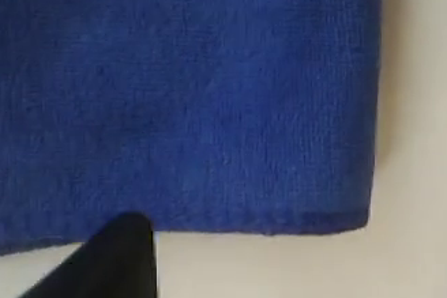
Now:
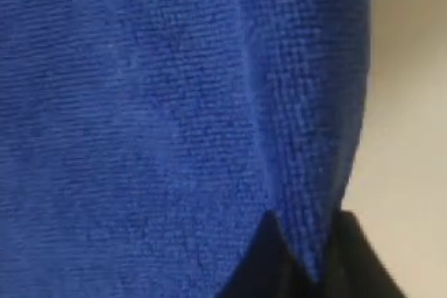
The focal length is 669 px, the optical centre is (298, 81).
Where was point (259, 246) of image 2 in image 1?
on the gripper
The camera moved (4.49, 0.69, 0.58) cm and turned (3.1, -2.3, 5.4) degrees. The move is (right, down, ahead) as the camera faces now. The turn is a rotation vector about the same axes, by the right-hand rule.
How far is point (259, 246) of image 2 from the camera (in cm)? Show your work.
In image 1: it moves with the camera, so can't triangulate
Depth ≈ 10.0 cm
